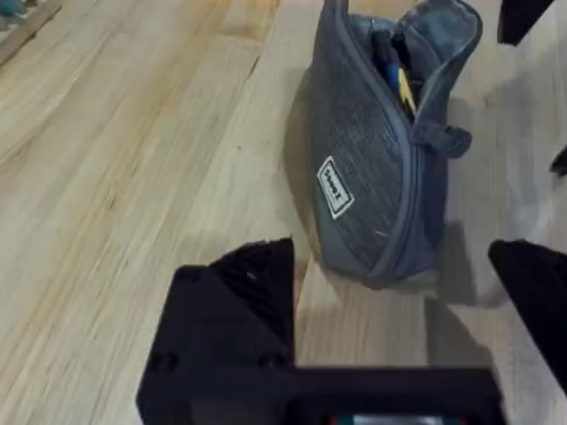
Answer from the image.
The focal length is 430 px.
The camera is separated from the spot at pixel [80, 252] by 29.0 cm.
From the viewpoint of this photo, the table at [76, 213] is 30.5 cm away.
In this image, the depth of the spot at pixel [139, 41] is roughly 39.8 cm.
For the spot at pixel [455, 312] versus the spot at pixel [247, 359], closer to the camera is the spot at pixel [247, 359].
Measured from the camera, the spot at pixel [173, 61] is 38.7 cm away.
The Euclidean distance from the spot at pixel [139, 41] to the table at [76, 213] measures 18.2 cm.
